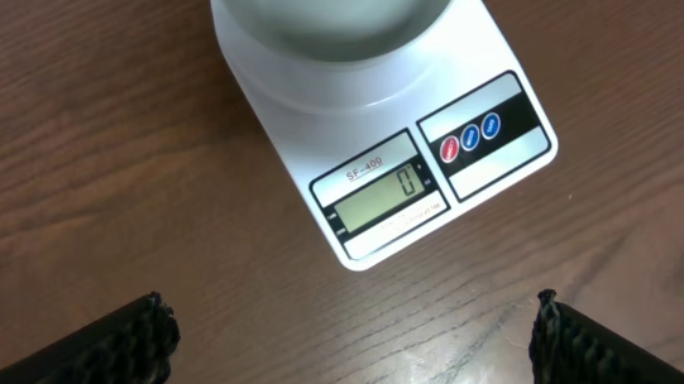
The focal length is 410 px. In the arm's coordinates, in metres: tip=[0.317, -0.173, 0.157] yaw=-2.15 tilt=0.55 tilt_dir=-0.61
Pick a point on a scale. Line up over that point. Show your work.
Scale: pixel (411, 130)
Spot straight below the gripper: (350, 260)
Error right in the picture ≈ 0.034 m
Error up in the picture ≈ 0.077 m
Picture right, in the arm's axes = (cos(yaw), sin(yaw)) = (cos(-2.15), sin(-2.15)) = (-0.547, -0.837)
Picture up, in the arm's axes = (-sin(yaw), cos(yaw)) = (0.837, -0.547)
Move = error right × picture right + error up × picture up = 0.034 × (-0.547, -0.837) + 0.077 × (0.837, -0.547) = (0.046, -0.071) m
New position = tip + move = (0.317, -0.173) + (0.046, -0.071) = (0.363, -0.244) m
Distance to move = √(0.046² + (-0.071)²) = 0.085 m
Lined up before the move (within 0.02 m)? 0.085 ≥ 0.02, so no
